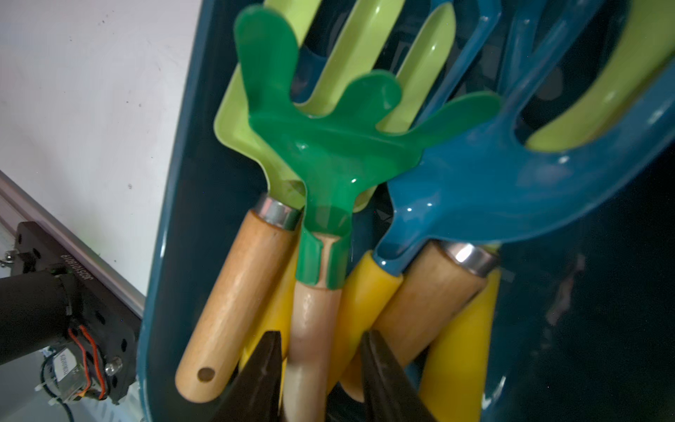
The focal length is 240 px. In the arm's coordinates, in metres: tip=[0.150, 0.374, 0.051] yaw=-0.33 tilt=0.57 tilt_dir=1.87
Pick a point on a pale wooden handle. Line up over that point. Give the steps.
Pale wooden handle: pixel (310, 328)
Going straight down, the gripper lands at: (329, 345)
Error right in the image: about 0.000 m
Error up in the image: about 0.014 m
Image right, in the arm's axes = (cos(yaw), sin(yaw)) = (cos(-0.33), sin(-0.33)) = (0.946, -0.324)
Image up, in the arm's axes = (-sin(yaw), cos(yaw)) = (0.324, 0.946)
Move = error right * image right + error up * image up = 0.000 * (0.946, -0.324) + 0.014 * (0.324, 0.946) = (0.005, 0.013) m
New position = tip + move = (0.150, 0.374) + (0.005, 0.013) = (0.155, 0.387) m
Distance to move = sqrt(0.005^2 + 0.013^2) = 0.014 m
Lined up before the move (within 0.02 m)? 0.014 < 0.02, so yes
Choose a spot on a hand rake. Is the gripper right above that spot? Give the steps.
Hand rake: pixel (328, 146)
Going straight down, the gripper lands at: (329, 345)
Error right in the image: about 0.003 m
Error up in the image: about 0.072 m
Image right, in the arm's axes = (cos(yaw), sin(yaw)) = (cos(-0.33), sin(-0.33)) = (0.946, -0.324)
Image up, in the arm's axes = (-sin(yaw), cos(yaw)) = (0.324, 0.946)
Move = error right * image right + error up * image up = 0.003 * (0.946, -0.324) + 0.072 * (0.324, 0.946) = (0.026, 0.067) m
New position = tip + move = (0.150, 0.374) + (0.026, 0.067) = (0.176, 0.441) m
Distance to move = sqrt(0.026^2 + 0.067^2) = 0.072 m
Lined up (within 0.02 m)? 0.072 >= 0.02, so no
